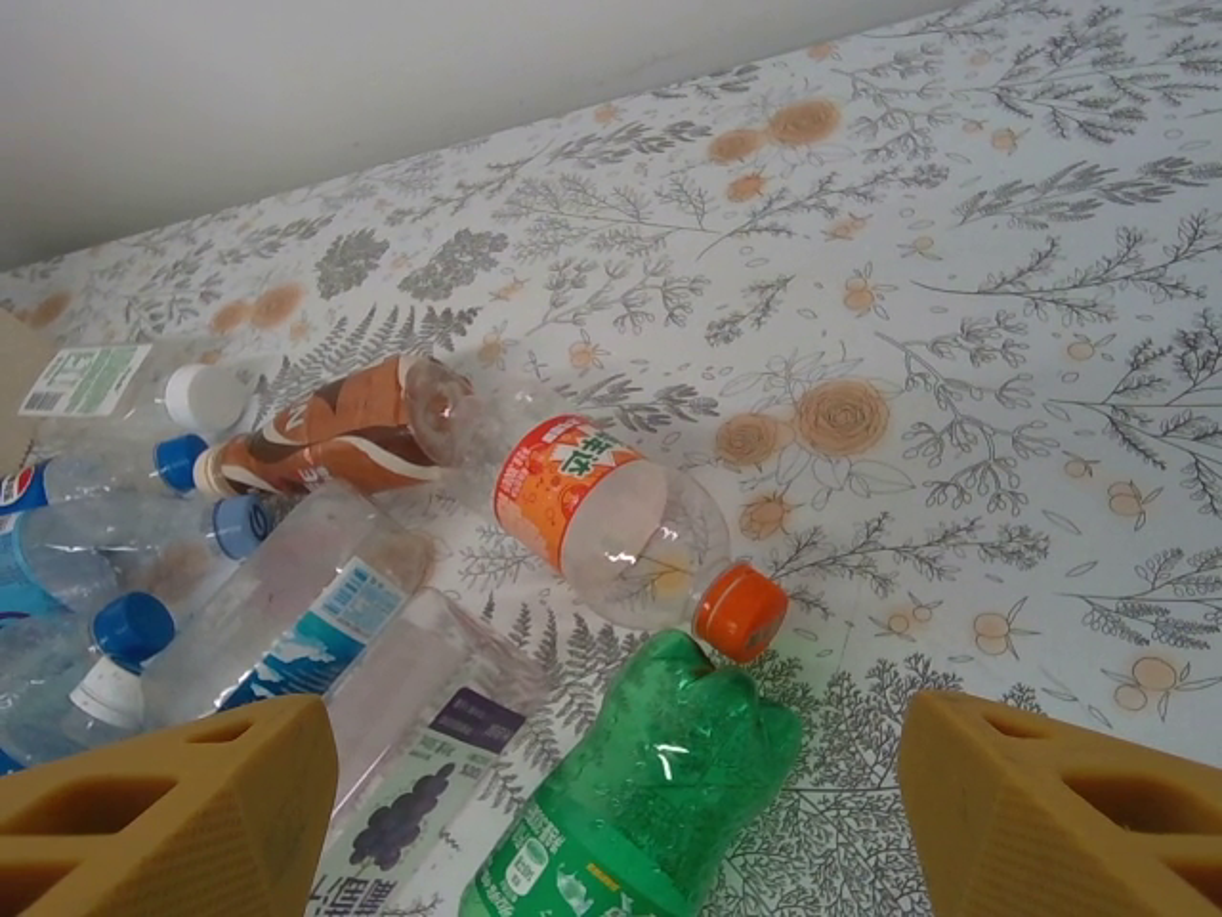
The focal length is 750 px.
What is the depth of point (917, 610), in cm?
27.2
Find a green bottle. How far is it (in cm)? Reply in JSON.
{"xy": [625, 835], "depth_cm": 21.4}
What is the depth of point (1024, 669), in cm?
25.0
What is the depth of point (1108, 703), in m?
0.238
